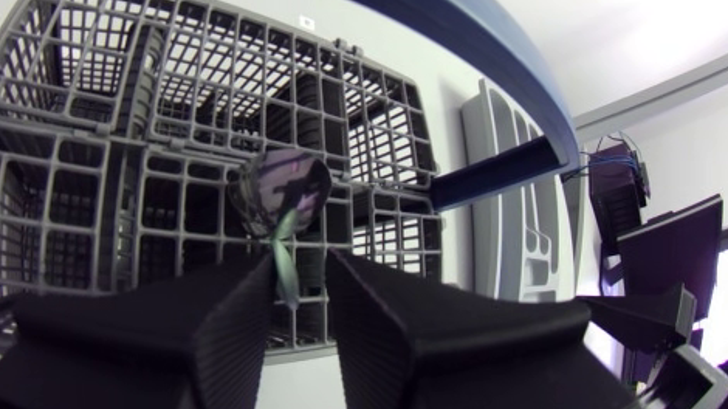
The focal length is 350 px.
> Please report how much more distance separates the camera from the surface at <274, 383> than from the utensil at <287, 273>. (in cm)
13.1cm, approximately.
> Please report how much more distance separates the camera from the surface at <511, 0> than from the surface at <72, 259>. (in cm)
49.1cm, approximately.
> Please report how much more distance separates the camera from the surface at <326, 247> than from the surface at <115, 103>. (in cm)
4.9cm, approximately.
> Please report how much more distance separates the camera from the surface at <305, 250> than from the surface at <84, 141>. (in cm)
5.5cm, approximately.
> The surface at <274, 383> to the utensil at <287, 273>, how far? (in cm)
Straight line: 17.9cm.
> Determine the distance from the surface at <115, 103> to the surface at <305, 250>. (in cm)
~9.0cm
